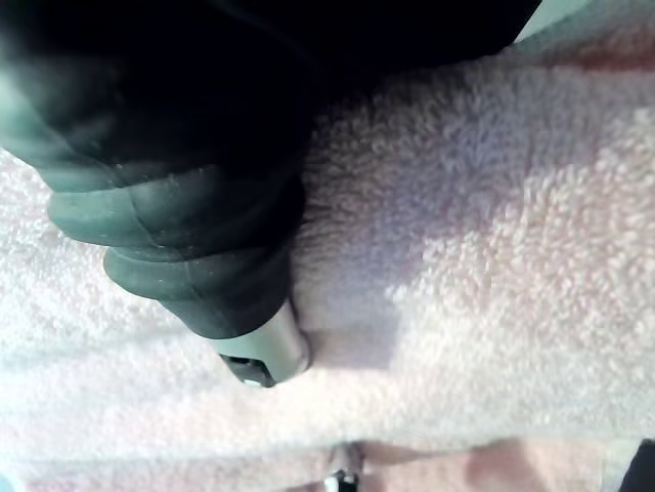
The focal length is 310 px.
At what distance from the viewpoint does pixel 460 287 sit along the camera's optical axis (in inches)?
3.26

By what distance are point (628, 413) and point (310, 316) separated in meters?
0.108

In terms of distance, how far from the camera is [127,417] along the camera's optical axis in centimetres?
13.7

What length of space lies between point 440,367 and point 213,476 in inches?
5.13

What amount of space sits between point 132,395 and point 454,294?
131mm

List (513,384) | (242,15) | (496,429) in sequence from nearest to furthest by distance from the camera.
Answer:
(242,15) → (513,384) → (496,429)

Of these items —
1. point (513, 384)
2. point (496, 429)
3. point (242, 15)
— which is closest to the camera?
point (242, 15)

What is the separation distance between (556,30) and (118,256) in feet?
0.392

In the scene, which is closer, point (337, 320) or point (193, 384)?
point (337, 320)

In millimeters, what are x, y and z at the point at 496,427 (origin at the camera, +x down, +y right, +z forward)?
(64, 68, 117)

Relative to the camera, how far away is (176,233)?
58 millimetres

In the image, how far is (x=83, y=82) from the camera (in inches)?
1.62

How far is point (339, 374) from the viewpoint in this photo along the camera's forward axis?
0.115 metres

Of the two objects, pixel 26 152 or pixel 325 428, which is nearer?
pixel 26 152

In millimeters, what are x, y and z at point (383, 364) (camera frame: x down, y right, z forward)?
(37, 23, 108)

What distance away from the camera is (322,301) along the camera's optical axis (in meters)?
0.093

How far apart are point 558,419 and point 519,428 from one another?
1.4 cm

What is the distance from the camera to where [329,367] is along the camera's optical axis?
0.114 meters

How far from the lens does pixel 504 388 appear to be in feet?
0.327

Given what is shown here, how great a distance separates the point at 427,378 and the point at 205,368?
0.081 metres

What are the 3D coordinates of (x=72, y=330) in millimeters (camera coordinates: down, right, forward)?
(24, -82, 103)

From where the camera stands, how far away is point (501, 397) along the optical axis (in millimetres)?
102

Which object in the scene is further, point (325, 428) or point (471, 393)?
point (325, 428)
